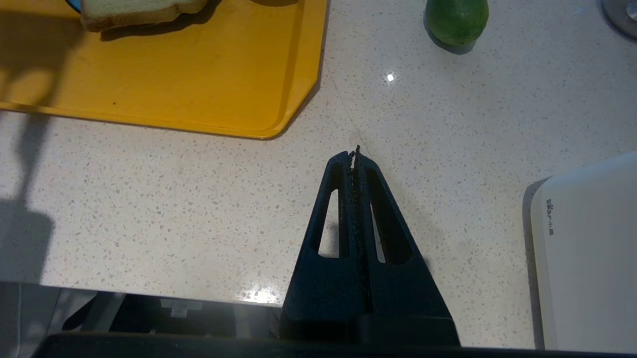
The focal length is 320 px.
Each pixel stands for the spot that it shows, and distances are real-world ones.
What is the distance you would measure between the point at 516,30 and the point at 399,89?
18.0cm

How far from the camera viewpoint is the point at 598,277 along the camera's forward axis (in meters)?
0.24

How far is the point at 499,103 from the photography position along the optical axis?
37.7cm

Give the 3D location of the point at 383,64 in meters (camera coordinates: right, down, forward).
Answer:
(0.072, -0.135, 0.381)

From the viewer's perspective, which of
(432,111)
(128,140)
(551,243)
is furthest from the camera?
(432,111)

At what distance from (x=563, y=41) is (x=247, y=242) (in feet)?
1.50

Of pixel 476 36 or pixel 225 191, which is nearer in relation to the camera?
pixel 225 191

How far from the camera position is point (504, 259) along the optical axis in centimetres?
32.7

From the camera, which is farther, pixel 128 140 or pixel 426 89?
pixel 426 89

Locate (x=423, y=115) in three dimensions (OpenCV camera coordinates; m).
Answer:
(0.115, -0.072, 0.366)

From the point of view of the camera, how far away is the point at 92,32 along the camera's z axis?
35.5cm

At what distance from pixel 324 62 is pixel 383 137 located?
0.12 metres

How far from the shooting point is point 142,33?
0.38m

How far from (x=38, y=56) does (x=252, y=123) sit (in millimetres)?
253

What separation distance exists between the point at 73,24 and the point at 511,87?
52.2 centimetres

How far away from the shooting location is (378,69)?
379 mm

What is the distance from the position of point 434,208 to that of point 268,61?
0.821ft

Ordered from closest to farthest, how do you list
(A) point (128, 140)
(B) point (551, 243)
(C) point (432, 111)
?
(B) point (551, 243), (A) point (128, 140), (C) point (432, 111)

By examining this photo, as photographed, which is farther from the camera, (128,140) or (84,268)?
(128,140)

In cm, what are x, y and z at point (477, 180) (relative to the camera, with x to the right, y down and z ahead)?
(16.8, 0.2, 34.9)

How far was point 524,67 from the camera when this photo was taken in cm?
39.3

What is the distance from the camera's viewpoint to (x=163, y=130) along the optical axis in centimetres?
34.3

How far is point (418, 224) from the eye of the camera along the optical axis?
331mm
